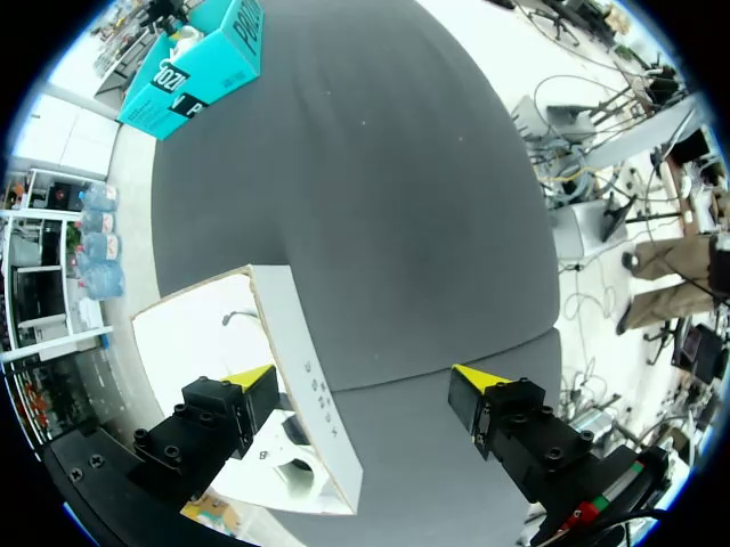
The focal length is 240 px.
1. What's the depth of the surface at (455, 153) in this frame?
About 29.0 centimeters.
2. I'd like the distance from the camera to the surface at (228, 182).
About 32.3 centimeters.
3. Camera distance of the surface at (192, 227)?
About 33.4 centimeters.
4. In this picture, how far from the camera is the surface at (361, 386)?
About 31.9 centimeters.
5. How far into the scene is the surface at (495, 326), counting from the camera?
About 29.8 centimeters.
6. I'd like the distance from the camera to the surface at (418, 275).
About 30.4 centimeters.
